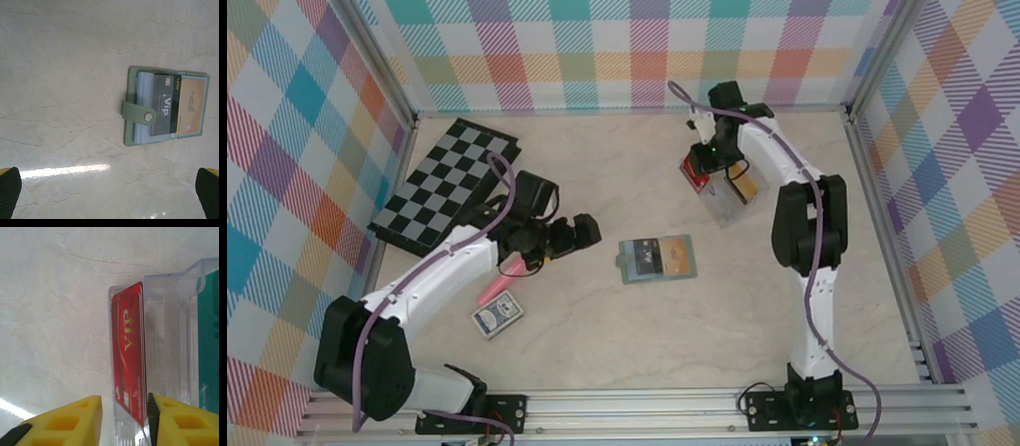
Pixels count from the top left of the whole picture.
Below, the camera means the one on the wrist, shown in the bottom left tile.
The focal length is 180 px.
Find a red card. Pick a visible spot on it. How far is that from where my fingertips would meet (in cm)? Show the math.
Where the fingertips would meet: pixel (125, 404), depth ≈ 9.3 cm
Red card: pixel (128, 355), depth ≈ 12.4 cm
Ahead = object depth - fingertip depth = 12.4 - 9.3 = 3.1 cm
Right of the fingertips ≈ 0.3 cm
Down from the fingertips ≈ -2.3 cm
Total distance = sqrt(ahead^2 + right^2 + down^2) = sqrt(3.1^2 + 0.3^2 + (-2.3)^2) = 3.9 cm
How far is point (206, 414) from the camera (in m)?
0.068
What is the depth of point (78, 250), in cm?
15.9
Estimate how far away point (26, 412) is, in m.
0.172
